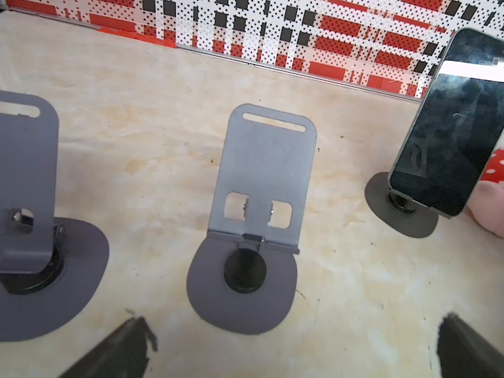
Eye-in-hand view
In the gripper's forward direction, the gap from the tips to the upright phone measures 19.0cm.
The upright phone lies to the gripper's right.
